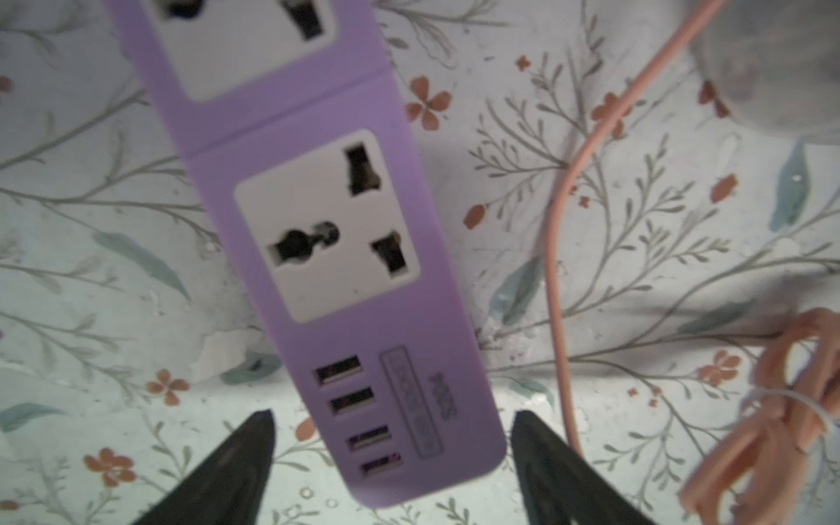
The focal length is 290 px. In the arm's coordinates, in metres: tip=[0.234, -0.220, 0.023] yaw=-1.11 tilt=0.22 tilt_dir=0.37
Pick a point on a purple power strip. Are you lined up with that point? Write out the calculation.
Purple power strip: at (430, 436)
Where the gripper would land: (399, 426)
Error right in the image ≈ 0.007 m
Error up in the image ≈ 0.013 m, ignoring height (the point only appears below the landing spot because of the viewpoint)
Image right, in the arm's axes = (cos(yaw), sin(yaw)) = (cos(-1.11), sin(-1.11)) = (0.445, -0.896)
Image up, in the arm's axes = (-sin(yaw), cos(yaw)) = (0.896, 0.445)
Move = error right * image right + error up * image up = 0.007 * (0.445, -0.896) + 0.013 * (0.896, 0.445) = (0.015, 0.000) m
Goal = tip + move = (0.234, -0.220) + (0.015, 0.000) = (0.249, -0.220) m
Distance to move = sqrt(0.015^2 + 0.000^2) = 0.015 m
Lined up (within 0.02 m)? 0.015 < 0.02, so yes
